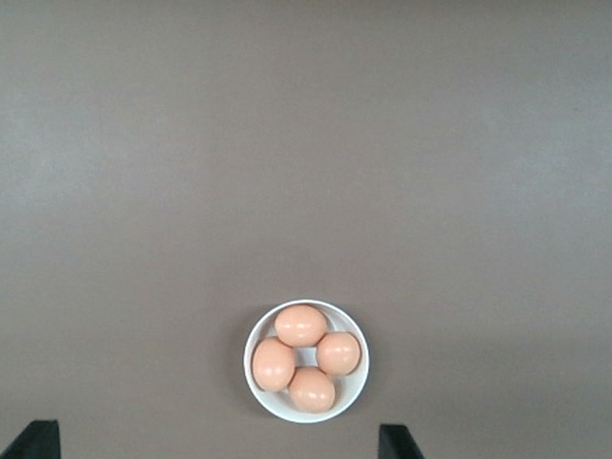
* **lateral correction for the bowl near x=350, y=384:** right
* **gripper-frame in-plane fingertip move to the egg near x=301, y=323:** 5.5 cm right, 6.3 cm down
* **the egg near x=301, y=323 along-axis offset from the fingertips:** 35.1 cm
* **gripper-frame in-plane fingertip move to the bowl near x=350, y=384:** 10.3 cm right, 12.4 cm down
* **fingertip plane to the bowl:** 35.2 cm
